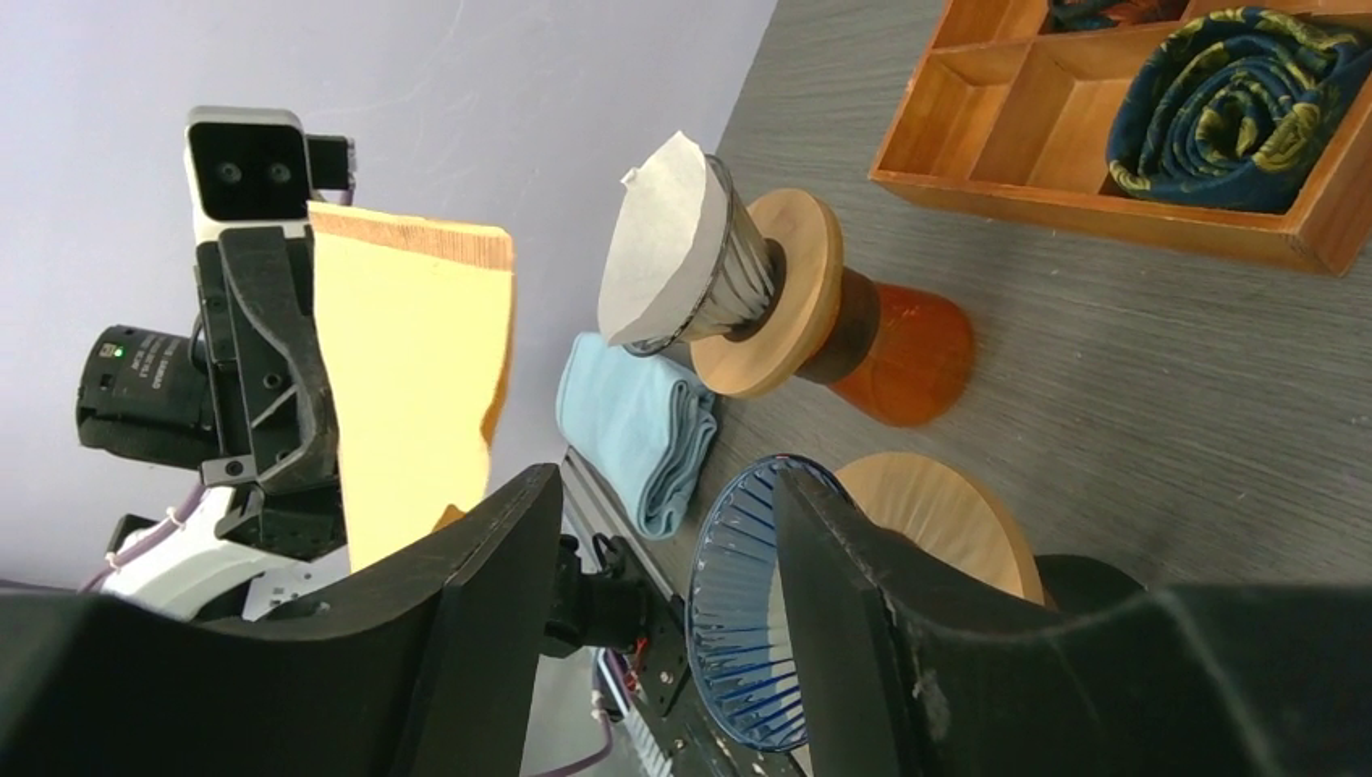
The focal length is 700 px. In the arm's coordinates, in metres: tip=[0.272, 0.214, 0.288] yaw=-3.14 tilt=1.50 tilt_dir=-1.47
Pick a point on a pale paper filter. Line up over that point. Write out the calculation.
Pale paper filter: pixel (669, 227)
Spot straight below the gripper: (1223, 650)
Gap right in the image ≈ -0.081 m
Gap up in the image ≈ 0.180 m
Image right, in the arm's axes = (cos(yaw), sin(yaw)) = (cos(-3.14), sin(-3.14)) = (-1.000, -0.002)
Image up, in the arm's axes = (-sin(yaw), cos(yaw)) = (0.002, -1.000)
Move = gap right × image right + gap up × image up = -0.081 × (-1.000, -0.002) + 0.180 × (0.002, -1.000) = (0.081, -0.180) m
Target = tip + move = (0.272, 0.214) + (0.081, -0.180) = (0.353, 0.034) m
Distance to move = √(0.081² + (-0.180)²) = 0.197 m
Lined up before the move (within 0.02 m)? 0.197 ≥ 0.02, so no
